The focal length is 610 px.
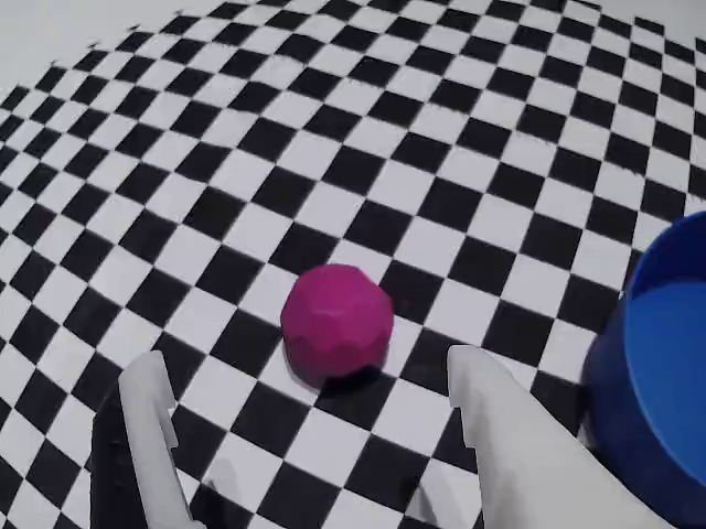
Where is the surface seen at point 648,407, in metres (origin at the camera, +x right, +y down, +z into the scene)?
(0.084, 0.049, 0.181)

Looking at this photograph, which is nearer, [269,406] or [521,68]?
[269,406]

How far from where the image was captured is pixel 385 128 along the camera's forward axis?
248 mm

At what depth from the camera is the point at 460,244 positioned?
0.22 meters

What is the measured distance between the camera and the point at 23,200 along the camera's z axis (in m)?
0.23

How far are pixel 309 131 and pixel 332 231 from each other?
5.3cm

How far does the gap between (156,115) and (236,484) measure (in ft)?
0.57

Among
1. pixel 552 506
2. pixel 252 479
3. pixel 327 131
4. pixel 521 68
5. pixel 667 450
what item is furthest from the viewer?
pixel 521 68

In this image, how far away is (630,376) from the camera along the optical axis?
0.474ft

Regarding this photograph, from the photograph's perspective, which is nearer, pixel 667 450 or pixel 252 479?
pixel 667 450

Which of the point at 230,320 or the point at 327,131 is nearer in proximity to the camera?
the point at 230,320

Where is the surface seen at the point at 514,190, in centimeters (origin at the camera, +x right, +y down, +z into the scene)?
(4.6, -2.7, 23.0)

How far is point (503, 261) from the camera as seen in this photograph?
213 millimetres

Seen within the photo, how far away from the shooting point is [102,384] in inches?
7.28

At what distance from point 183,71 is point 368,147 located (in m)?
0.11

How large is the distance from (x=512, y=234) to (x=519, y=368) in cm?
5.3

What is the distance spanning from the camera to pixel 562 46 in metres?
0.28

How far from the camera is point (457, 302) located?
0.670 ft

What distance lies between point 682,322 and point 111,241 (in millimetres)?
221

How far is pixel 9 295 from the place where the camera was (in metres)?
0.20

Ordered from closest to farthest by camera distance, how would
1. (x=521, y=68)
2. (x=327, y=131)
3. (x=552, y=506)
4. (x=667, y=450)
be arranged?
(x=552, y=506)
(x=667, y=450)
(x=327, y=131)
(x=521, y=68)

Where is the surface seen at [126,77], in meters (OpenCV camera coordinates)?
(-0.142, -0.096, 0.275)
